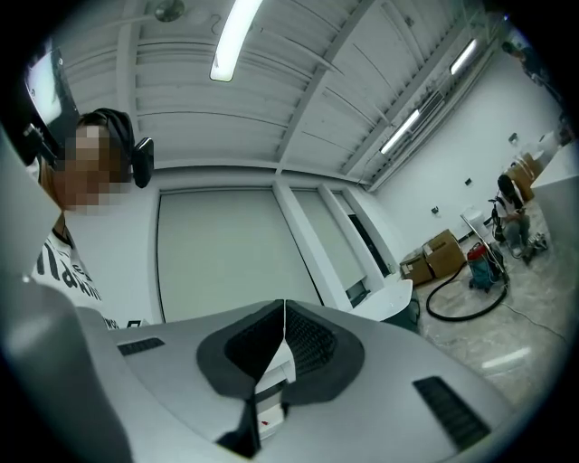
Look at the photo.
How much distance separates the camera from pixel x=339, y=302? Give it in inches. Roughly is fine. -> Approx. 50 inches
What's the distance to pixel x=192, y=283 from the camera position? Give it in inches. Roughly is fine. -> Approx. 40 inches
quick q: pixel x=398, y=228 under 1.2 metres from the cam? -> Nope
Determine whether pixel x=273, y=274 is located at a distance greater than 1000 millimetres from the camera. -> Yep
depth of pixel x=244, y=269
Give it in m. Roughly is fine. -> Approx. 1.29 metres
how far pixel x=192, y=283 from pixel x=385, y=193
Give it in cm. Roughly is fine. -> Approx. 408 centimetres
